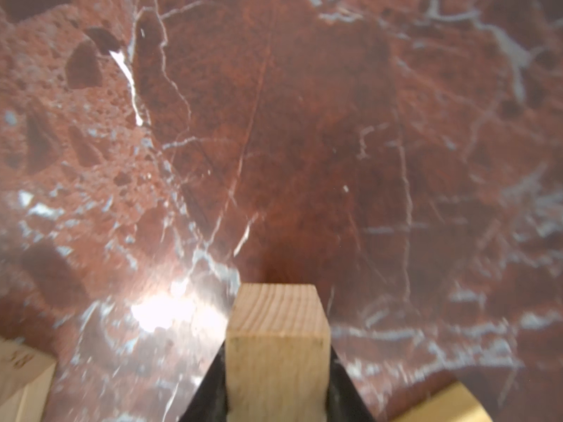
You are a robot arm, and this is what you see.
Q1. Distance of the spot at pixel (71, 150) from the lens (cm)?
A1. 9.5

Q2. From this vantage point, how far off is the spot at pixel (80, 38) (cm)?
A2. 8.9

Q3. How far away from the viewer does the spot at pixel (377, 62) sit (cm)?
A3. 9.4

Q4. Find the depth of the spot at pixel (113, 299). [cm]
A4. 10.5

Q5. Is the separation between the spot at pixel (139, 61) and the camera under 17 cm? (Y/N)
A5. Y.

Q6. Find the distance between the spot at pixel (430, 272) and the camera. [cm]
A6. 10.8

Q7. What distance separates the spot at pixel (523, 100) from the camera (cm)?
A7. 9.9

